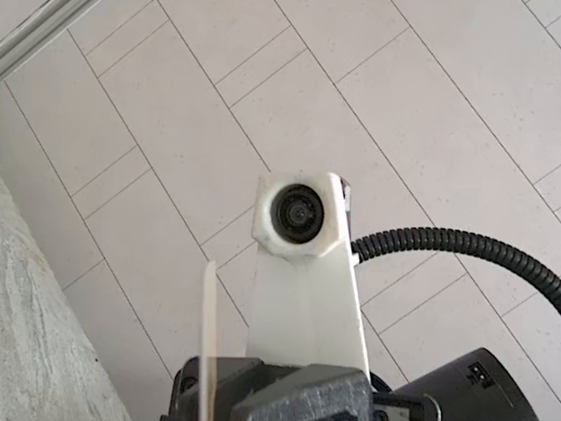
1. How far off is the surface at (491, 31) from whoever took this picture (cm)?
approx. 77.1 centimetres
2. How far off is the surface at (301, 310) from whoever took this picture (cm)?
approx. 23.6 centimetres
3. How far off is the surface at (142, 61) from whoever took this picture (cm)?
approx. 80.8 centimetres
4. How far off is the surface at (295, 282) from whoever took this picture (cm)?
approx. 23.8 centimetres
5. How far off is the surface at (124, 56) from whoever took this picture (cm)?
approx. 81.1 centimetres
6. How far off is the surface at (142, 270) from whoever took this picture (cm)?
approx. 80.1 centimetres
